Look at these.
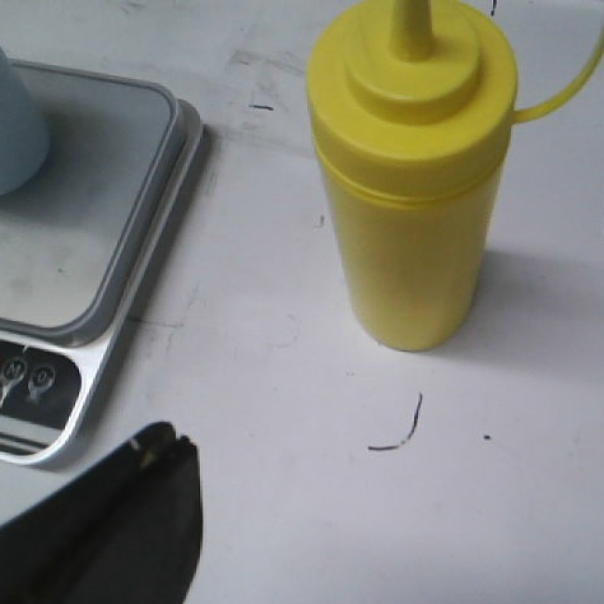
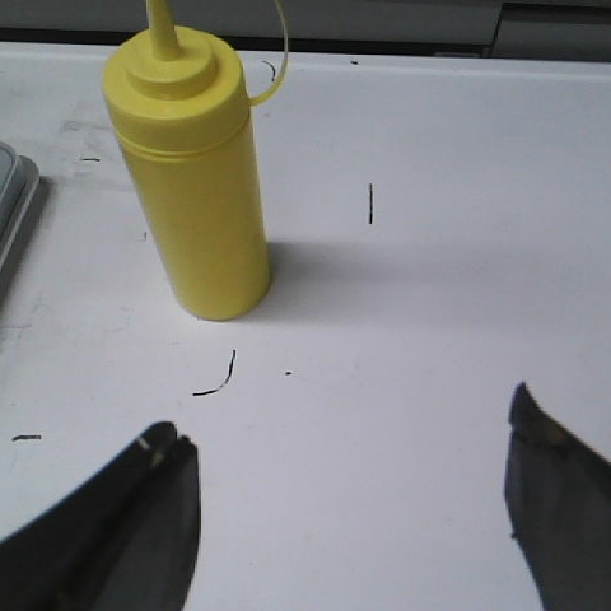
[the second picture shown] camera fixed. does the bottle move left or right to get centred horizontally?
right
